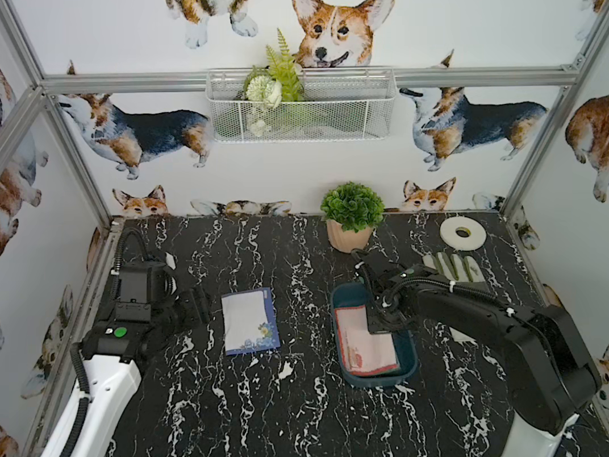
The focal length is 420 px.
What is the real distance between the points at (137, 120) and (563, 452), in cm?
116.1
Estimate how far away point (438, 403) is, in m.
0.889
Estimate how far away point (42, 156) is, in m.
0.964
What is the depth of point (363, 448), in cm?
83.3
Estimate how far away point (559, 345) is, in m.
0.529
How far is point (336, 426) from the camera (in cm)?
85.9
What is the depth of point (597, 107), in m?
0.924
